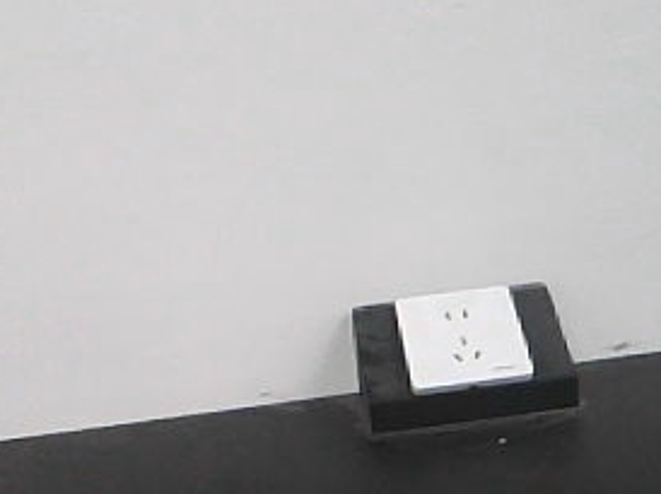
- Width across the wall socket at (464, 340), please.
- 8.5 cm.
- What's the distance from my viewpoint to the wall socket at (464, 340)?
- 84.3 cm.
